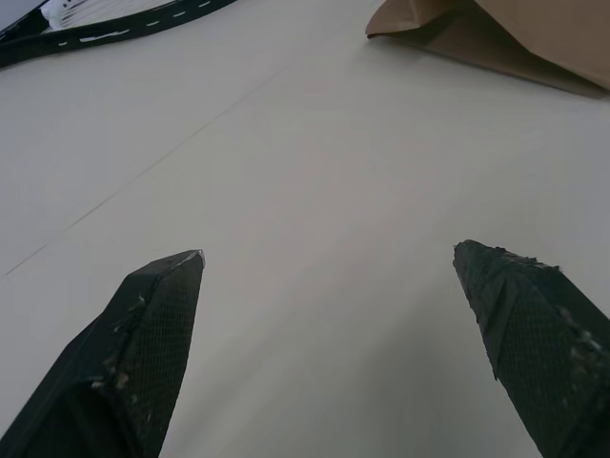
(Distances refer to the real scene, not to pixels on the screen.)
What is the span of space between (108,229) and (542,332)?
0.758 ft

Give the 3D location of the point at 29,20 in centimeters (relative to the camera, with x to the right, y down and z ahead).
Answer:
(-31.7, -23.9, 42.2)

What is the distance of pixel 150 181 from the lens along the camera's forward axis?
0.25 metres

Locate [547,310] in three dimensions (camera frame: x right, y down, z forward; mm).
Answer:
(42, 14, 65)

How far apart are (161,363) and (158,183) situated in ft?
0.63

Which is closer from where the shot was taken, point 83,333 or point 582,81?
point 83,333

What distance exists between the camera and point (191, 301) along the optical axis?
90 millimetres

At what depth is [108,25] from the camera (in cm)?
39.9

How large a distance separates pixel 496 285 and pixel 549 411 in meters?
0.03

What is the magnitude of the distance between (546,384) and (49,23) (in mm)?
571

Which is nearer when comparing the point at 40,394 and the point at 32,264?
the point at 40,394

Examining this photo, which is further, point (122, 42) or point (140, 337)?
point (122, 42)

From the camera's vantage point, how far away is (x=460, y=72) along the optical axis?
0.753 feet

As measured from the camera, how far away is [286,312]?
0.505 feet

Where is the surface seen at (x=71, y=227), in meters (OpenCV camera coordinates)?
(-0.151, -0.002, 0.237)

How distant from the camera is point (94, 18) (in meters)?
0.44

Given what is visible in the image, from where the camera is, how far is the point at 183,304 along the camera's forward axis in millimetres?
84

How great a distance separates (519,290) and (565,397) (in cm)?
2.0

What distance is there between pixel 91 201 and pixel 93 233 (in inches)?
1.18

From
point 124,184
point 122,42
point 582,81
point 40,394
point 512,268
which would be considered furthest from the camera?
point 122,42

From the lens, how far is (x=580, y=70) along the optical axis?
0.20 m

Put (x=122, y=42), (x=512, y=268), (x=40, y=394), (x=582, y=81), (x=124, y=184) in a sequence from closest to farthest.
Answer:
1. (x=40, y=394)
2. (x=512, y=268)
3. (x=582, y=81)
4. (x=124, y=184)
5. (x=122, y=42)

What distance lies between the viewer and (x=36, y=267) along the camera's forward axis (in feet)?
0.73
